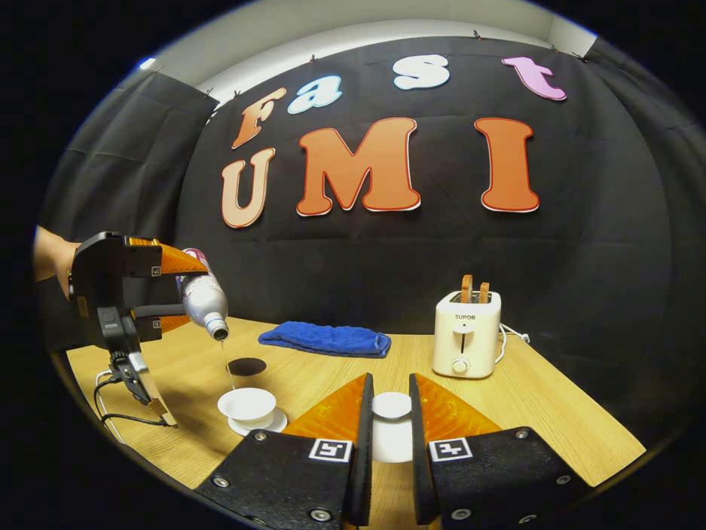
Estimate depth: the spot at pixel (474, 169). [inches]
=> About 18.7 in.
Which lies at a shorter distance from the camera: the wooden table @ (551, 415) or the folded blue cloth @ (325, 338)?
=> The wooden table is closest.
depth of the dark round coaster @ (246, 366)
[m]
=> Somewhere near 0.463 m.
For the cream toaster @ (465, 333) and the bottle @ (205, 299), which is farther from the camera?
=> The cream toaster sits farther back.
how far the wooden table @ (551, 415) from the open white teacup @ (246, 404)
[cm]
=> 41.5 cm or so.
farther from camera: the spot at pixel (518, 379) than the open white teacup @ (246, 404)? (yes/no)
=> Yes
